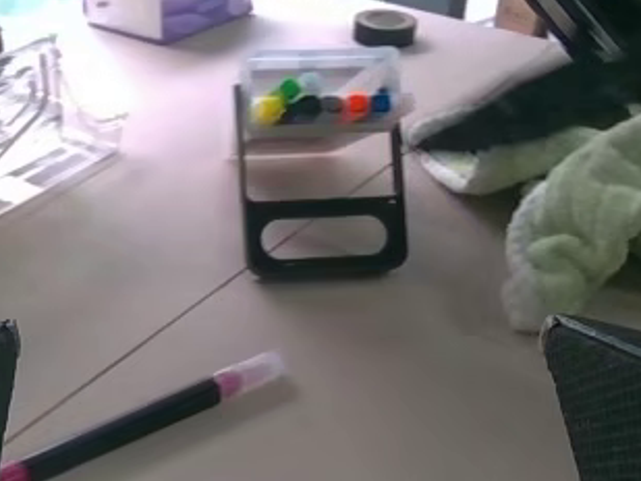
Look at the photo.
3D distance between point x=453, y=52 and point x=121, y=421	45.1 centimetres
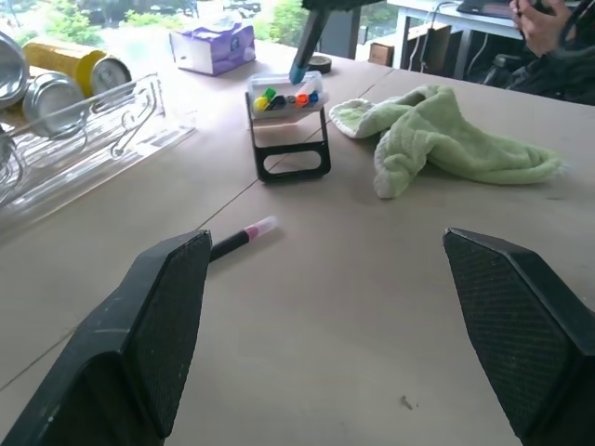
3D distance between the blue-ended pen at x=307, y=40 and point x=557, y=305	31.9 centimetres
